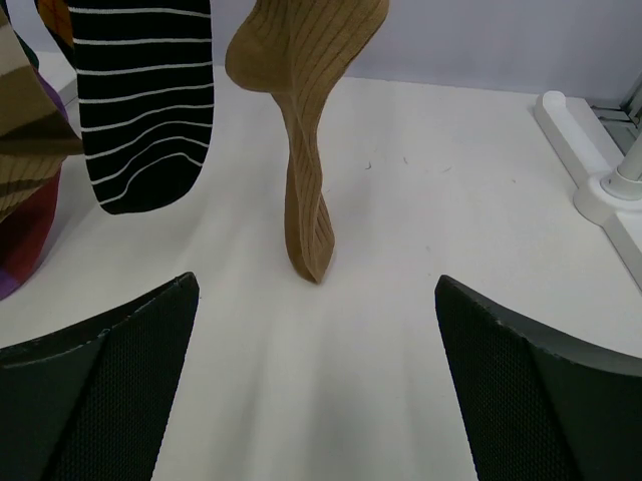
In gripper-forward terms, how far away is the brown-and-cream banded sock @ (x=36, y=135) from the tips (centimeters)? roughly 11.7cm
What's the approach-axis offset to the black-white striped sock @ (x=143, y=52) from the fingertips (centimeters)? roughly 9.0cm
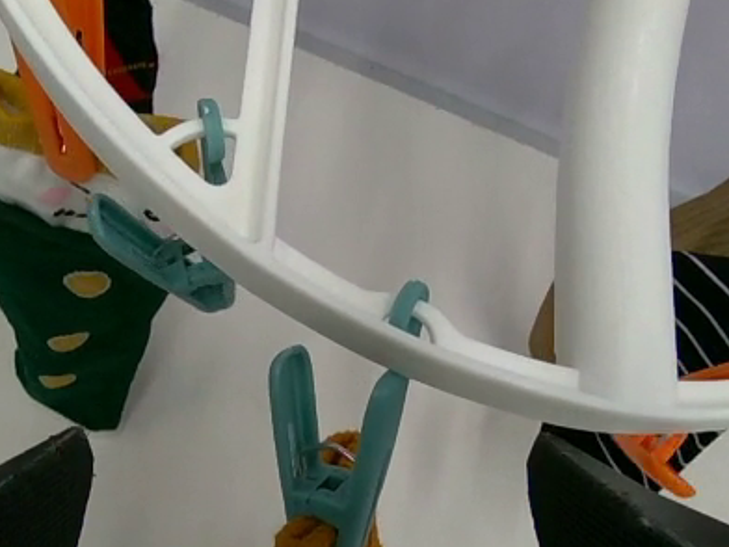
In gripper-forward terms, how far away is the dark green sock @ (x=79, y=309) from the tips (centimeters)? roughly 12.1cm
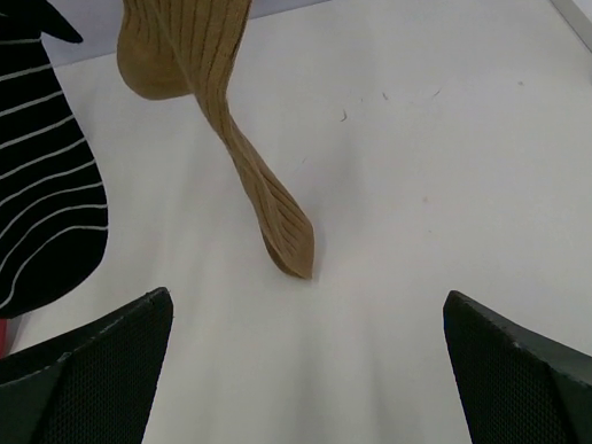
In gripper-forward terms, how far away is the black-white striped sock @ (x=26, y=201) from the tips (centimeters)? roughly 5.2cm
